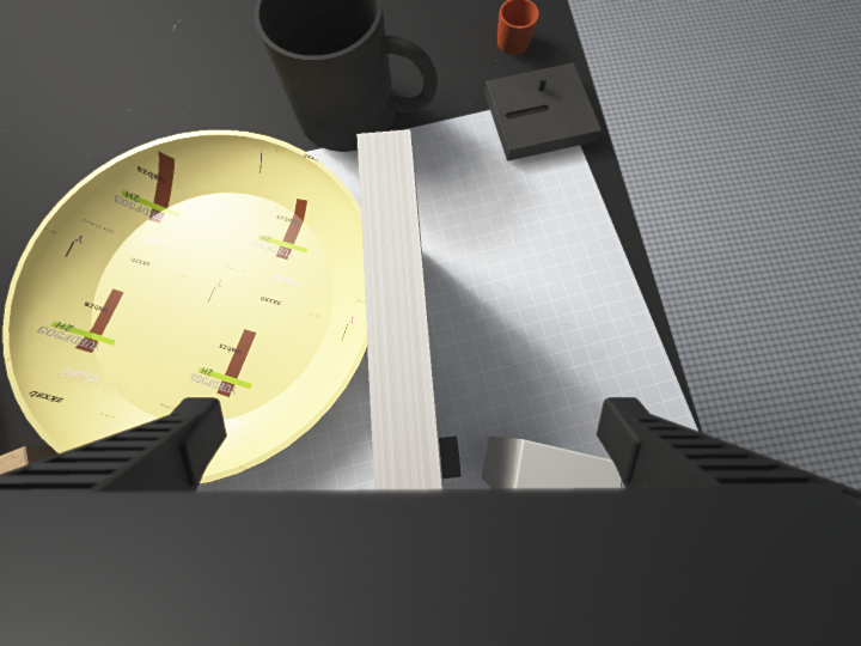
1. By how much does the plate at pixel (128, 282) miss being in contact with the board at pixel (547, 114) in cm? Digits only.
12.0
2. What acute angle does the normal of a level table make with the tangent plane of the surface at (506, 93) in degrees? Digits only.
90
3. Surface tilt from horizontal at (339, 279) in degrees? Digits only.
28
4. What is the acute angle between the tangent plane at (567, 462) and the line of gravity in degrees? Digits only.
90
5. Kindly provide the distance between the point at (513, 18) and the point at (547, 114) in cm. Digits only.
10.0
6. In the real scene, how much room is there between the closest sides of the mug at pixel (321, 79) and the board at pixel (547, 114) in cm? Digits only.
5.1
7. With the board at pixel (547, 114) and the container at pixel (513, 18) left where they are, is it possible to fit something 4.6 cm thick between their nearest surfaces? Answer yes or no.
No.
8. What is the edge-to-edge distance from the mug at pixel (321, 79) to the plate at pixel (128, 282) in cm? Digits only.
2.4
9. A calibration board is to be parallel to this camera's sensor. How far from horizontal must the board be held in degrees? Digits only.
15
